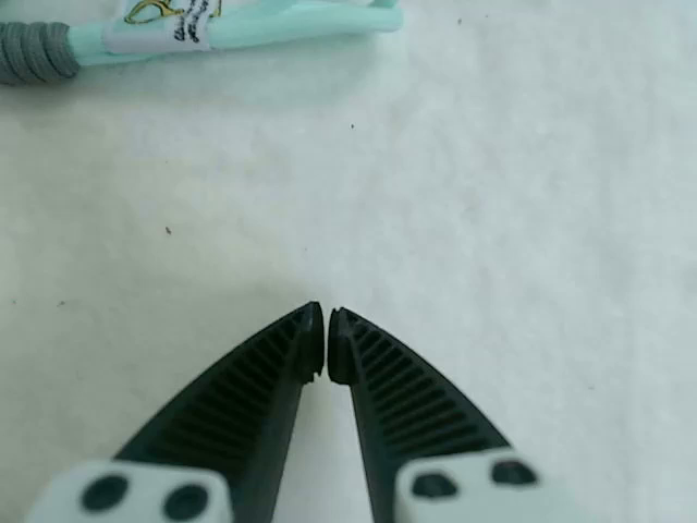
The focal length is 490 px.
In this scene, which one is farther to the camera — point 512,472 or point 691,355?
point 691,355

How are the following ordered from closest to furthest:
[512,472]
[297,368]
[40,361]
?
1. [512,472]
2. [297,368]
3. [40,361]

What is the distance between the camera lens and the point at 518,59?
0.184m

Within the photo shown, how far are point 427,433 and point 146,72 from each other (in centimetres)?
15.7

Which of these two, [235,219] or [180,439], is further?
[235,219]

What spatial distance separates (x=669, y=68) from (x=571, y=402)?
0.423 ft

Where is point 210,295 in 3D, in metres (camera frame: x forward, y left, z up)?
(0.172, 0.046, -0.014)

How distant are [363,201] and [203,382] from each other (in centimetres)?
9.4

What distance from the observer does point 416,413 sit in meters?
0.096

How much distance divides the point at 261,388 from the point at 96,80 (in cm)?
13.7

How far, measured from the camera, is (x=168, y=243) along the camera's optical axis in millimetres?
173

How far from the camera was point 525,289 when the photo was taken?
0.580 feet

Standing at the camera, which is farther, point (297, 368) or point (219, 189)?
point (219, 189)

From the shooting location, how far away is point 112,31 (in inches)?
6.48

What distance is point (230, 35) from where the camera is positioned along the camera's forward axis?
0.169 meters

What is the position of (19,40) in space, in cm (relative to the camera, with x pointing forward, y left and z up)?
(16.3, 10.7, 7.1)

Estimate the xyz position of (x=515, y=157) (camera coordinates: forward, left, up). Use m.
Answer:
(0.181, -0.063, 0.035)

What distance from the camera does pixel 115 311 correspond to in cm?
17.1

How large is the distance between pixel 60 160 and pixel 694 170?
0.754ft

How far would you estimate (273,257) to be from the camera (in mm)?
174

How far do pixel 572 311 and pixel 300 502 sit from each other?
0.115m

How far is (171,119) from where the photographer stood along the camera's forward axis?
0.581 feet

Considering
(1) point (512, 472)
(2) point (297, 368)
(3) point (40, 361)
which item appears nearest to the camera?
(1) point (512, 472)
